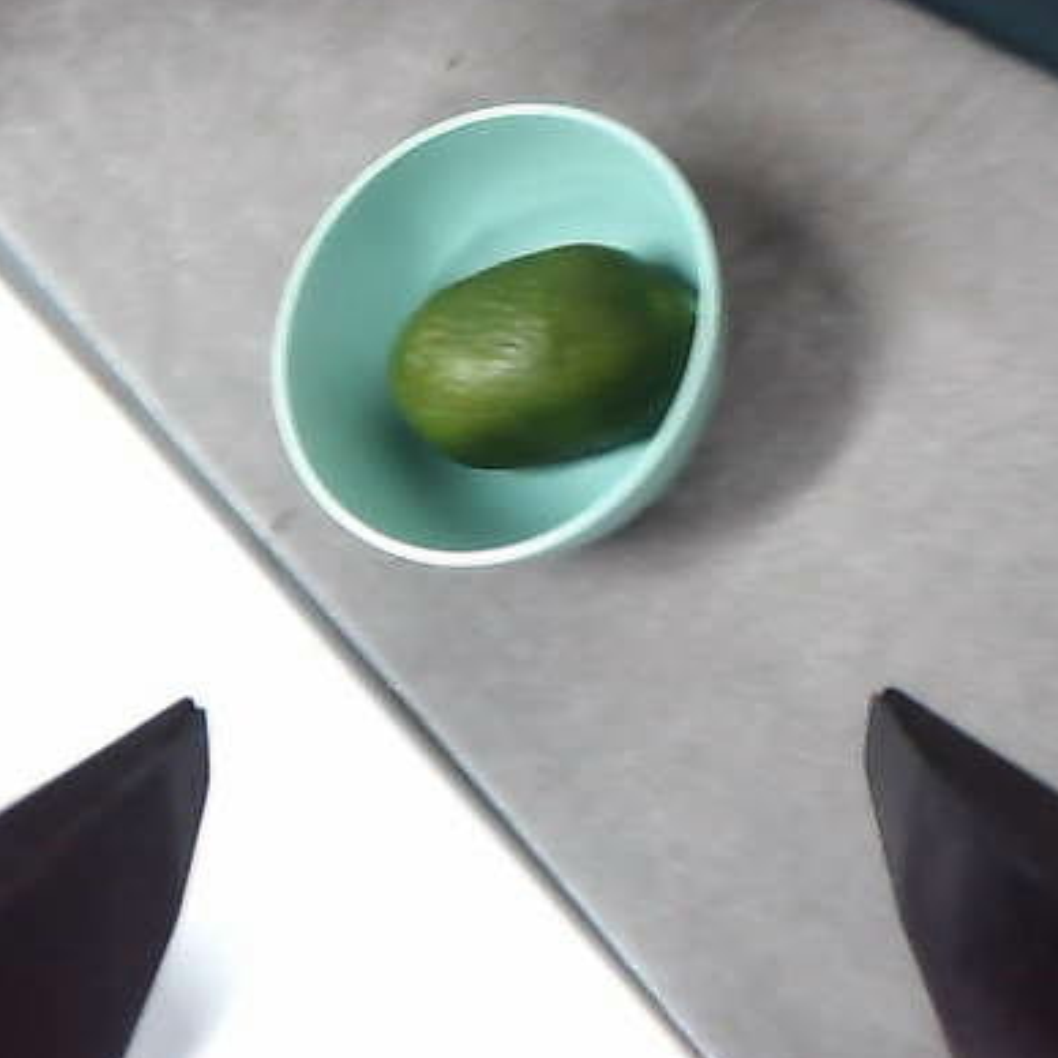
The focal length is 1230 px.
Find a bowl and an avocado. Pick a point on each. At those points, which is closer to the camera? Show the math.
Bowl: at (383, 429), depth: about 34.4 cm
Avocado: at (543, 353), depth: about 30.1 cm
Comparison: 30.1 < 34.4
Closer: avocado
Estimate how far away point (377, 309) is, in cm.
34.6
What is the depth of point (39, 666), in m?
0.398
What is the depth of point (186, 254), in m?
0.424
